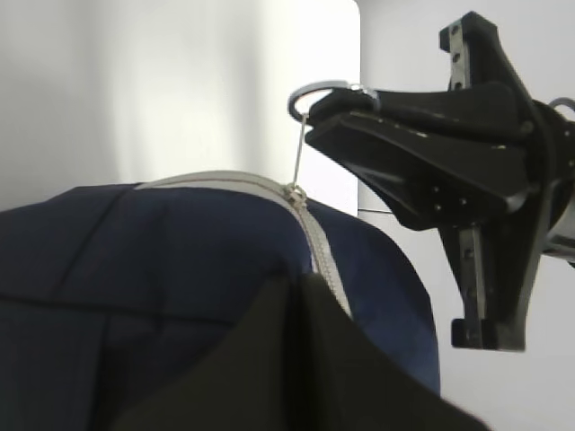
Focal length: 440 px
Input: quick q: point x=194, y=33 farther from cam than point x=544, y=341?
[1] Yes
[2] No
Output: [2]
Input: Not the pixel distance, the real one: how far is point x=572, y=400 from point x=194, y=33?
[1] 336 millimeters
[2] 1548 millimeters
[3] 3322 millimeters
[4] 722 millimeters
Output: [4]
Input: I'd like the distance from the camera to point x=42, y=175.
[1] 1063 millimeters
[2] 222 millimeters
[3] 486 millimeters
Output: [2]
